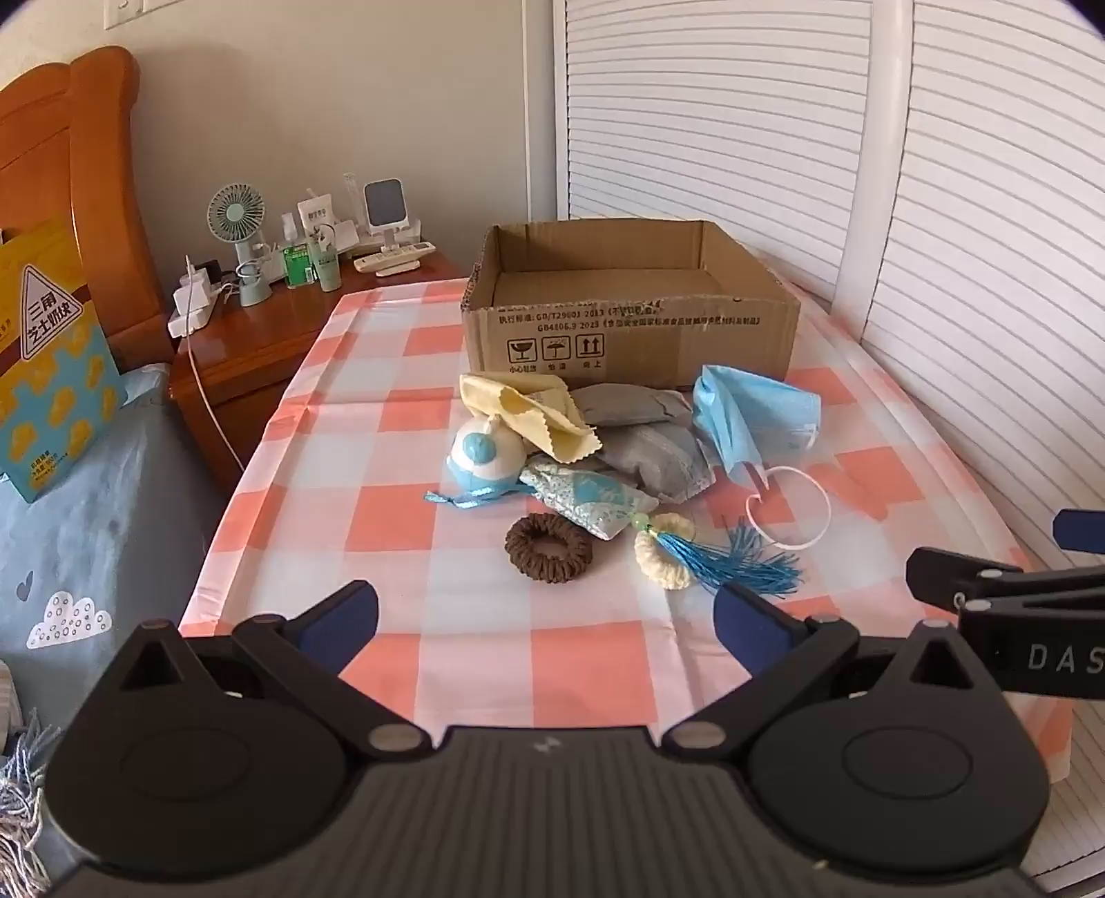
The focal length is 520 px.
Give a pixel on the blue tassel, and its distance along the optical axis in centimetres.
(719, 564), 25.9 centimetres

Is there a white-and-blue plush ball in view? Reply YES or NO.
YES

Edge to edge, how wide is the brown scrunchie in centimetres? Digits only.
4.9

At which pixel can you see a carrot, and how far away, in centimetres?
Not in frame

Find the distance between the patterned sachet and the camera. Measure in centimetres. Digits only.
27.6

